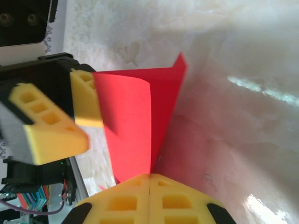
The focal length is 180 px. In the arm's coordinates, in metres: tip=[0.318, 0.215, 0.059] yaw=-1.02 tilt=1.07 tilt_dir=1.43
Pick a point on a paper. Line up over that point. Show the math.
Paper: pixel (132, 121)
Spot straight below the gripper: (210, 172)
Gap right in the picture ≈ -0.006 m
Gap up in the picture ≈ 0.032 m
Picture right, in the arm's axes = (cos(yaw), sin(yaw)) = (cos(-1.02), sin(-1.02)) = (0.523, -0.852)
Picture up, in the arm's axes = (-sin(yaw), cos(yaw)) = (0.852, 0.523)
Move = gap right × picture right + gap up × picture up = -0.006 × (0.523, -0.852) + 0.032 × (0.852, 0.523) = (0.024, 0.022) m
Goal = tip + move = (0.318, 0.215) + (0.024, 0.022) = (0.342, 0.237) m
Distance to move = √(0.024² + 0.022²) = 0.033 m
Lined up to begin with (within 0.02 m)? 0.033 ≥ 0.02, so no
